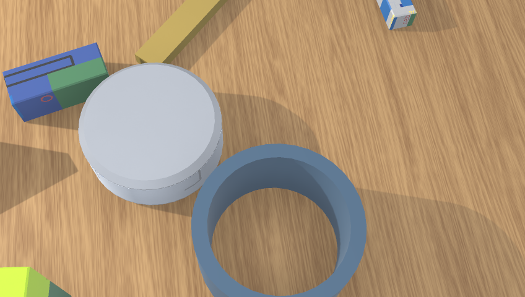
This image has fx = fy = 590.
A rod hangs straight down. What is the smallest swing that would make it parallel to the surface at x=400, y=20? About 0 deg
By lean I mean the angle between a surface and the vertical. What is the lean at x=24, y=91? About 90 deg
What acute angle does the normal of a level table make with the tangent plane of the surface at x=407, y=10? About 88 deg
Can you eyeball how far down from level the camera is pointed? About 65 deg
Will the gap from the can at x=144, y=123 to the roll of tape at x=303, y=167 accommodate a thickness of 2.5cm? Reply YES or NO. NO
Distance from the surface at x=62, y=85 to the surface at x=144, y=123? About 6.4cm
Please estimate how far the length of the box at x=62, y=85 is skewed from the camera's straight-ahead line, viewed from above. About 63 deg
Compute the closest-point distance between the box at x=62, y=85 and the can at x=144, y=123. About 0.7cm
